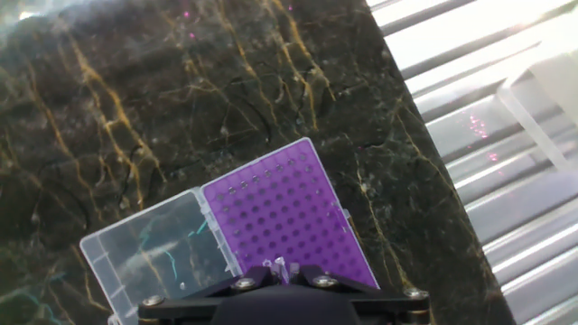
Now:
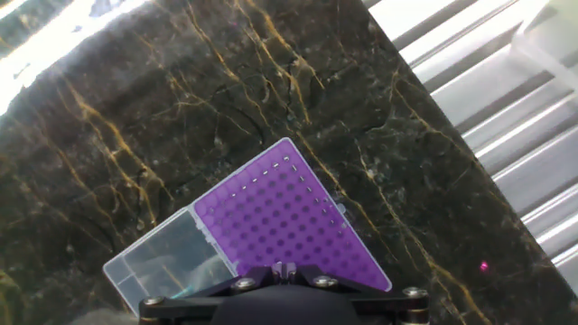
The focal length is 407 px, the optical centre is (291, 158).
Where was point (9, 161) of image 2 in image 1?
out of view
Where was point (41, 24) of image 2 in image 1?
out of view
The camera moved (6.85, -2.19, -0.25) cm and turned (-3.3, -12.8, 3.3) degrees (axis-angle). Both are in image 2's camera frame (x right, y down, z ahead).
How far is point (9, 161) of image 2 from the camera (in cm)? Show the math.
In image 1: out of view, so can't triangulate
Depth ~ 33.0 cm
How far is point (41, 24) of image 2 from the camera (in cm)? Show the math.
In image 1: out of view, so can't triangulate
Depth ~ 32.5 cm
